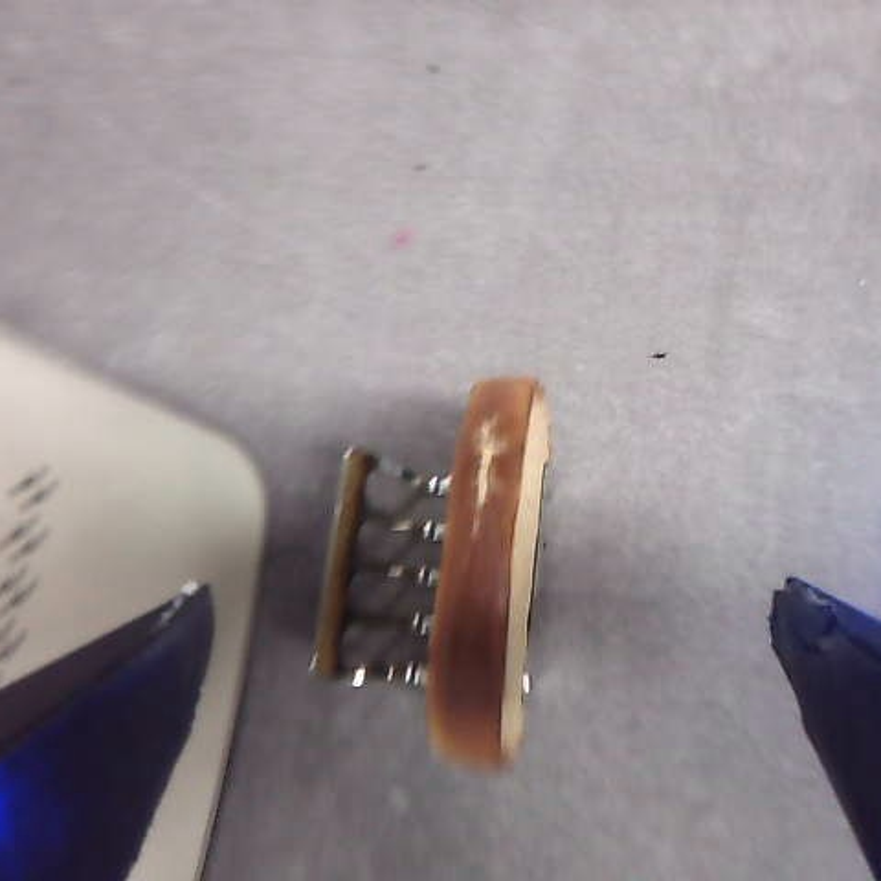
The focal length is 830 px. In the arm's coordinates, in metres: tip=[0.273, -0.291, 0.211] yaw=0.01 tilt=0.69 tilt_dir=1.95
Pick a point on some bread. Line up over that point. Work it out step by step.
Bread: at (489, 569)
Spot straight below the gripper: (649, 649)
Offset right in the picture ≈ -0.020 m
Offset up in the picture ≈ 0.014 m
Picture right, in the arm's axes = (cos(yaw), sin(yaw)) = (cos(0.01), sin(0.01)) = (1.000, 0.010)
Picture up, in the arm's axes = (-sin(yaw), cos(yaw)) = (-0.010, 1.000)
Move = offset right × picture right + offset up × picture up = -0.020 × (1.000, 0.010) + 0.014 × (-0.010, 1.000) = (-0.020, 0.014) m
New position = tip + move = (0.273, -0.291) + (-0.020, 0.014) = (0.253, -0.277) m
Length of the move = √((-0.020)² + 0.014²) = 0.024 m
Lined up already (within 0.02 m)? 0.024 ≥ 0.02, so no
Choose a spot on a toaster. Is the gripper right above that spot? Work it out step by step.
Toaster: at (63, 551)
Spot straight below the gripper: (649, 649)
Offset right in the picture ≈ -0.146 m
Offset up in the picture ≈ 0.024 m
Picture right, in the arm's axes = (cos(yaw), sin(yaw)) = (cos(0.01), sin(0.01)) = (1.000, 0.010)
Picture up, in the arm's axes = (-sin(yaw), cos(yaw)) = (-0.010, 1.000)
Move = offset right × picture right + offset up × picture up = -0.146 × (1.000, 0.010) + 0.024 × (-0.010, 1.000) = (-0.146, 0.023) m
New position = tip + move = (0.273, -0.291) + (-0.146, 0.023) = (0.127, -0.268) m
Length of the move = √((-0.146)² + 0.023²) = 0.148 m
Lined up (within 0.02 m)? 0.148 ≥ 0.02, so no
